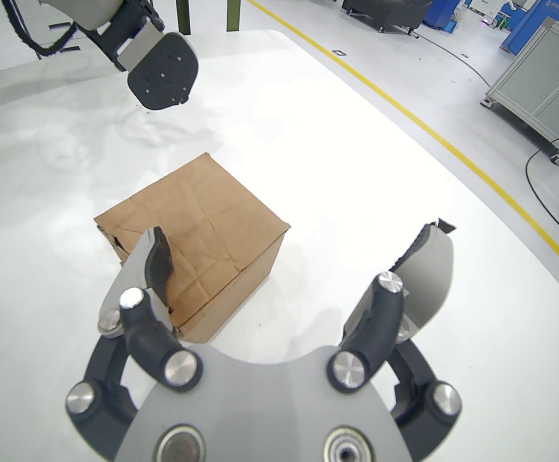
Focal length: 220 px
Of the surface at (x=444, y=214) and the surface at (x=475, y=178), the one farther from the camera is the surface at (x=475, y=178).
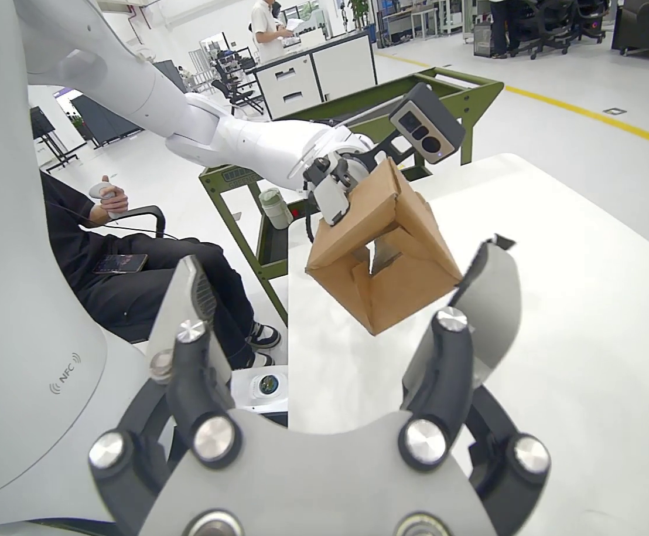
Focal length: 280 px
Of the surface at (x=553, y=72) and the surface at (x=208, y=533), the one farther from the camera is the surface at (x=553, y=72).
